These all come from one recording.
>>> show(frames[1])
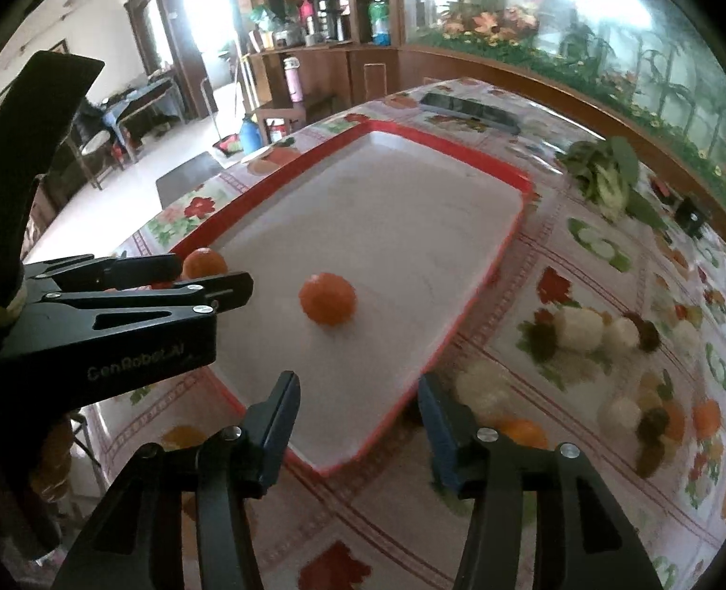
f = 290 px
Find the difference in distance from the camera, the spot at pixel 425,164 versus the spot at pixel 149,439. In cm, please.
14.7
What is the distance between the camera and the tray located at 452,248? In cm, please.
21.5
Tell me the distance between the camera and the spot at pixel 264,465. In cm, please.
6.7
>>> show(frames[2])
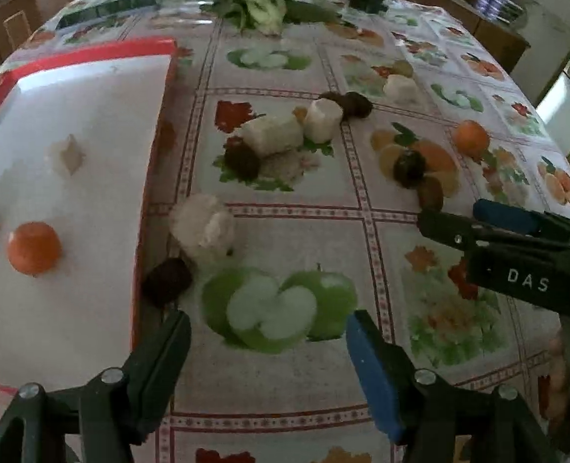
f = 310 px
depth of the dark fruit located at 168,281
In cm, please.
14.3
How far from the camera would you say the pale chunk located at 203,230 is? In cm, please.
14.4
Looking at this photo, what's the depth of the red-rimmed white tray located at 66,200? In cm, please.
16.3
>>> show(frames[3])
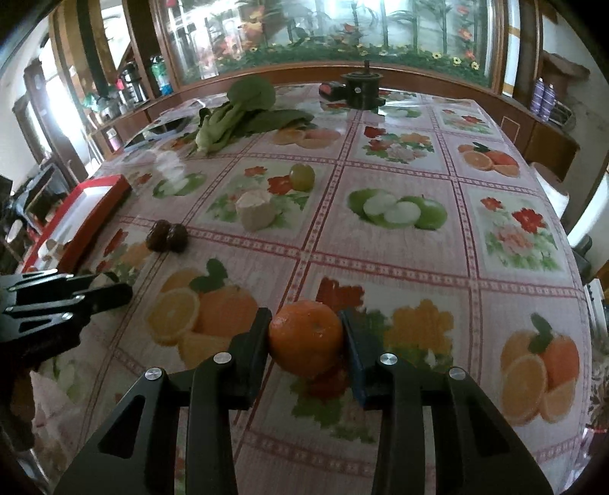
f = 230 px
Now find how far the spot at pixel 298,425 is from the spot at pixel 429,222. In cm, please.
16.7
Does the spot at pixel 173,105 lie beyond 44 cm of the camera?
Yes.
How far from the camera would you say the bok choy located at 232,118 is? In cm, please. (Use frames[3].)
27.9
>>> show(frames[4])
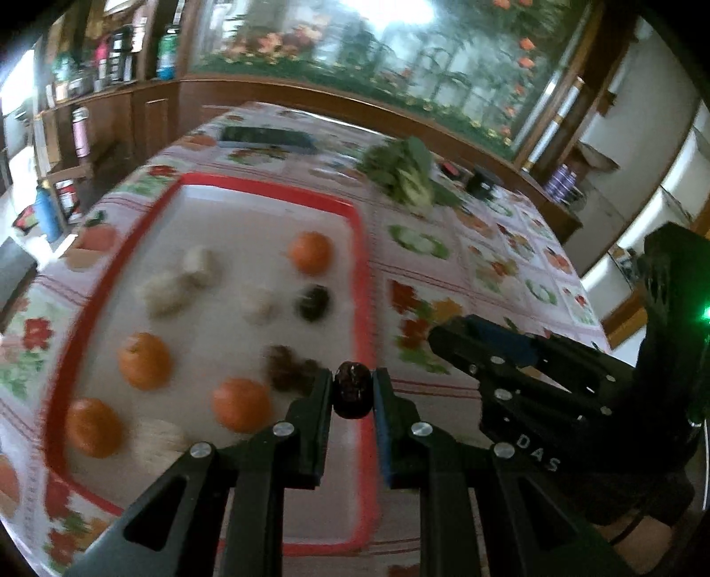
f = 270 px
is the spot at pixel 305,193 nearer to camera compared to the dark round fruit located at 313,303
No.
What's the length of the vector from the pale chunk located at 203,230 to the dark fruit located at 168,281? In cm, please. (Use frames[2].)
3.2
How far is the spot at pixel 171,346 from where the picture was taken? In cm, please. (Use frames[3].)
12.9
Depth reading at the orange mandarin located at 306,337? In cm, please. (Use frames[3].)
9.1
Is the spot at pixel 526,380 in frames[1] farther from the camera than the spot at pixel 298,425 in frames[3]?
Yes.
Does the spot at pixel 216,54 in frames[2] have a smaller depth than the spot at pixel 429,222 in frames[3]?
No.
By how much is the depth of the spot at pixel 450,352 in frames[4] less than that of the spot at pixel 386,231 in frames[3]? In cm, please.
2.8
